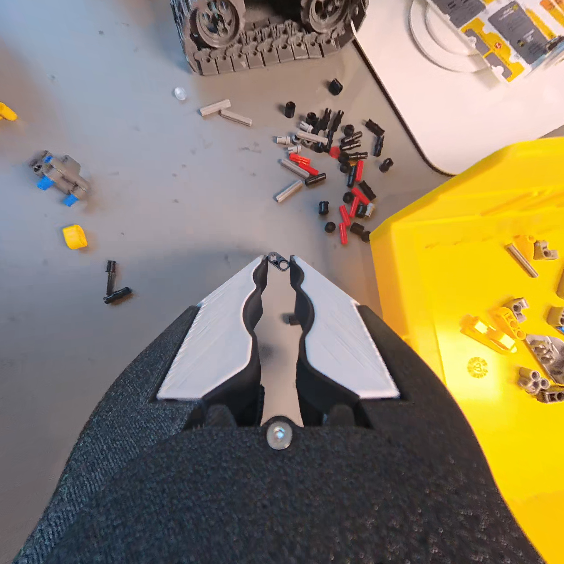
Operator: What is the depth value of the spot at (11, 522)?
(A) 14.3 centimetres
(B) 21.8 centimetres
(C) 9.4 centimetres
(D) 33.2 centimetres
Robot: (A)
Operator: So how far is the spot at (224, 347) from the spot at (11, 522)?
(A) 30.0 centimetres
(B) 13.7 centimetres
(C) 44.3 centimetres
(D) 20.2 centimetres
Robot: (D)
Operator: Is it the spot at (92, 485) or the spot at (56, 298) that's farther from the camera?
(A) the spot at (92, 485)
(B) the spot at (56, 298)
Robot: (B)
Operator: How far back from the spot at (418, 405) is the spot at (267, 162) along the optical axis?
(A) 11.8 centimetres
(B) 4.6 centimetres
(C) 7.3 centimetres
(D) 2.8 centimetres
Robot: (A)
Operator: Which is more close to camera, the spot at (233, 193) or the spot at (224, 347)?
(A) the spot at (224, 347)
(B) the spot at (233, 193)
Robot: (A)
